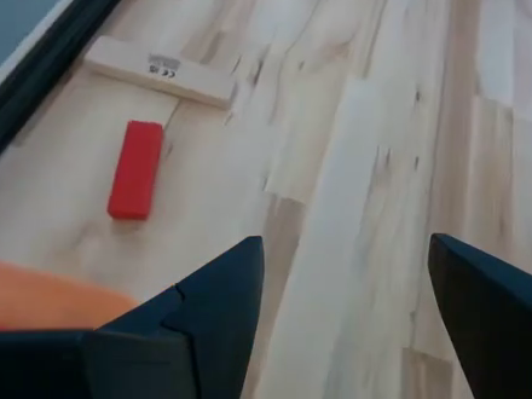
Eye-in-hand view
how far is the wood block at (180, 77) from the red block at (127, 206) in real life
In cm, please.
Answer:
12.0 centimeters
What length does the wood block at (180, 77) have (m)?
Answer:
Roughly 0.123 meters at its longest.
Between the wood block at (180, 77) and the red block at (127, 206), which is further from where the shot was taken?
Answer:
I'd go with the wood block.
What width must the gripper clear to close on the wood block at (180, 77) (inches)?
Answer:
1.2 inches or so.
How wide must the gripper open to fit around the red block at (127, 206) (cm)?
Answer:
About 2.6 centimeters.
